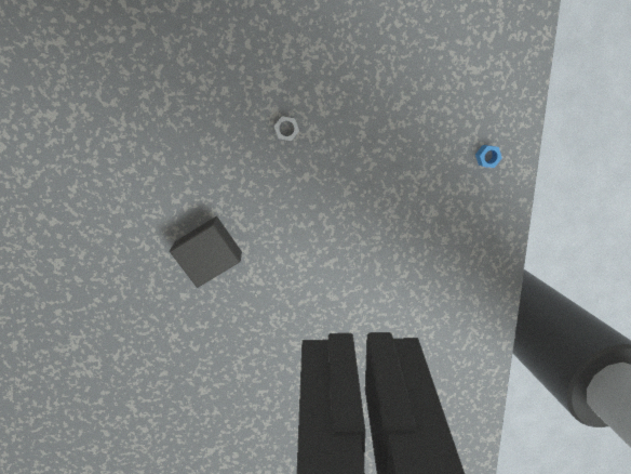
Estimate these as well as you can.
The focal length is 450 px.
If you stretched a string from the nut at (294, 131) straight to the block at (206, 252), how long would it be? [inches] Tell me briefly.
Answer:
Somewhere around 4.2 inches.
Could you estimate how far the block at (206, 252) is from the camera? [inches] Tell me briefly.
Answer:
Maybe 12.7 inches.
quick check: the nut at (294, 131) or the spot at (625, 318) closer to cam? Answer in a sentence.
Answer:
The nut at (294, 131) sits closer.
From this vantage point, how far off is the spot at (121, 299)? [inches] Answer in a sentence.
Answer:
The spot at (121, 299) sits about 13.9 inches away.
